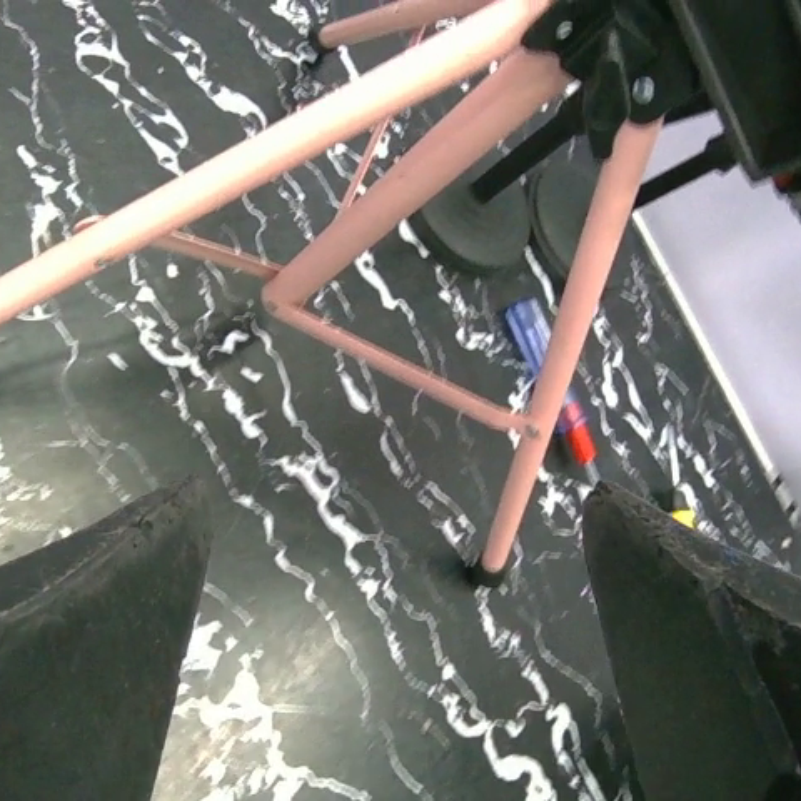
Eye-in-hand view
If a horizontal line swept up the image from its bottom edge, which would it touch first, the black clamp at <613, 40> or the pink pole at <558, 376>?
the pink pole
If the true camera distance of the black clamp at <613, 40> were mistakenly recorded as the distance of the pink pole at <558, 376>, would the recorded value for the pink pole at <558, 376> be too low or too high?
too low
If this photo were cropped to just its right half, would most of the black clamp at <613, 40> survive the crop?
yes
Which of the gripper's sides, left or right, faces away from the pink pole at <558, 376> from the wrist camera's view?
left
